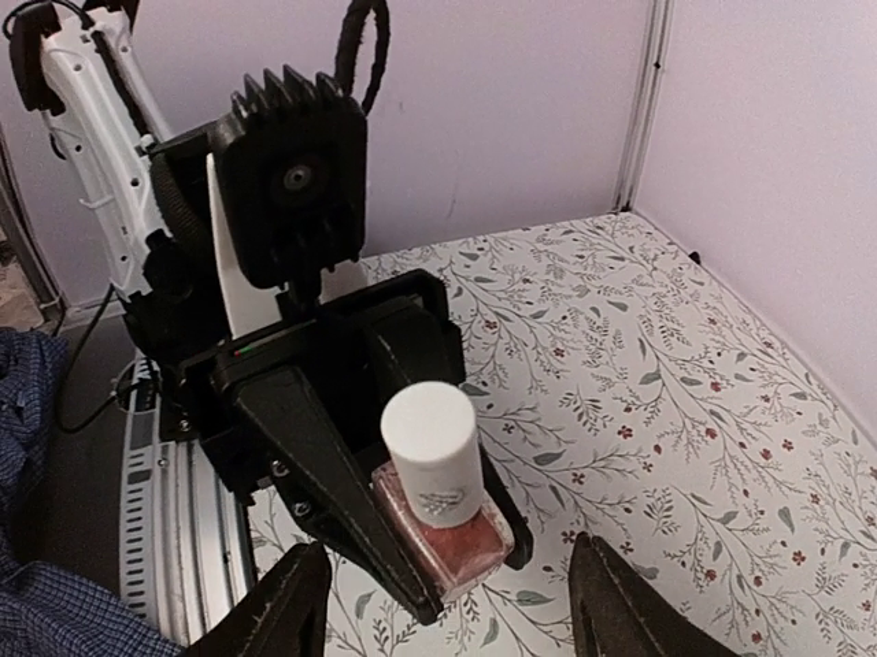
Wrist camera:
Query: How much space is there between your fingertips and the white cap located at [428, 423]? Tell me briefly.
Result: The white cap located at [428, 423] lies roughly 42 mm from the fingertips.
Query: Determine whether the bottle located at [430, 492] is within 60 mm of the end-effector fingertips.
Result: yes
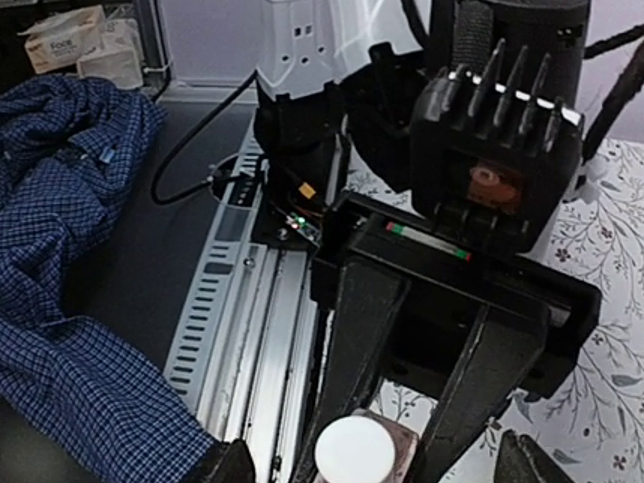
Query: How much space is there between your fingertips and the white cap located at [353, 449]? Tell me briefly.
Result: The white cap located at [353, 449] lies roughly 8 mm from the fingertips.
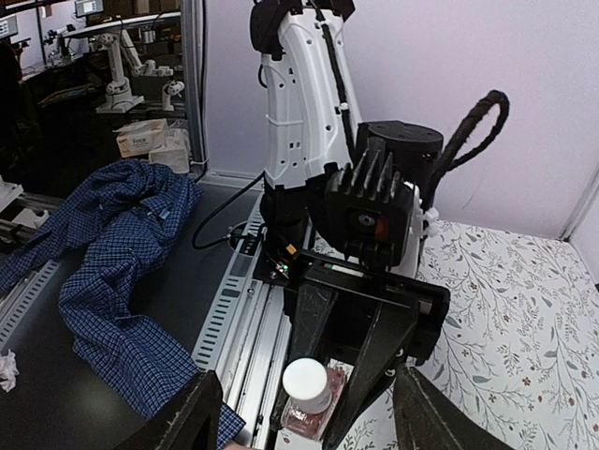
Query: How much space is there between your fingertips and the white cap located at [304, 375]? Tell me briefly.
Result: The white cap located at [304, 375] lies roughly 7 mm from the fingertips.
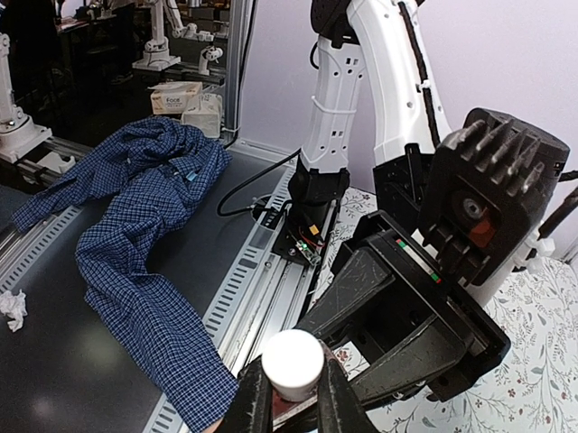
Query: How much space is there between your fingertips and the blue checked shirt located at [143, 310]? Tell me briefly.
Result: The blue checked shirt located at [143, 310] lies roughly 319 mm from the fingertips.
